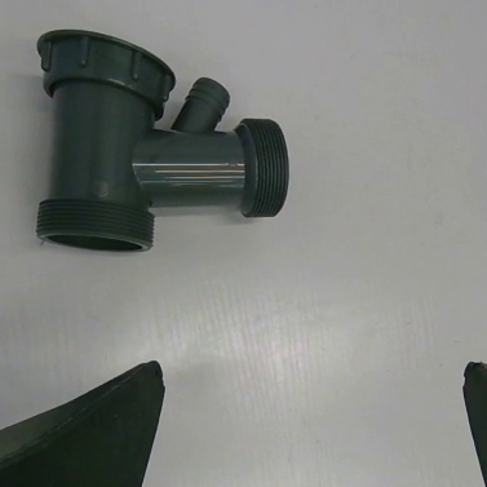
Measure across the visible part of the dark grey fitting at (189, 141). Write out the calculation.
Real size ≈ 11.8 cm
Edges: (54, 140), (285, 142)
Size in the image = √((285 − 54)² + (142 − 140)²) = 231 px
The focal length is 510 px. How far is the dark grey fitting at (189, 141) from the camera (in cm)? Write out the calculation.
Depth = focal length × real size ÷ size in the image = 510 × 11.8 ÷ 231 = 26.1 cm
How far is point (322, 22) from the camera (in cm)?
35.9
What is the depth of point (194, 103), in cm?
28.1
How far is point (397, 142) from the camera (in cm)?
37.5
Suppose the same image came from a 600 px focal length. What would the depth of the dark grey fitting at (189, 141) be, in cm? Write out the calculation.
Depth = focal length × real size ÷ size in the image = 600 × 11.8 ÷ 231 = 30.6 cm
